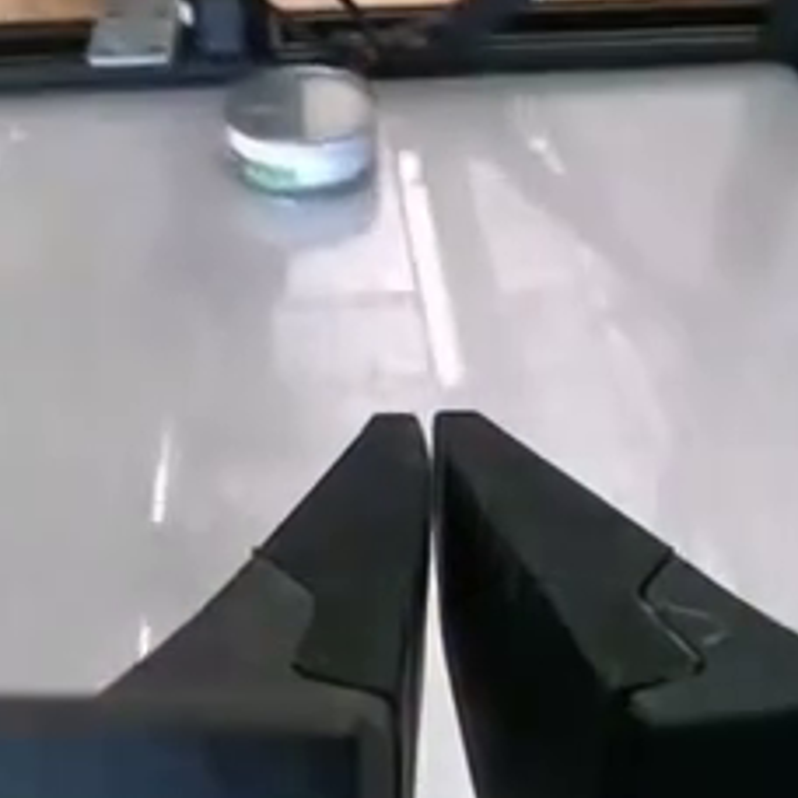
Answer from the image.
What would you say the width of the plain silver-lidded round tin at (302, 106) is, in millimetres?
78
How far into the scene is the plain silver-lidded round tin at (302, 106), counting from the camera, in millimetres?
622
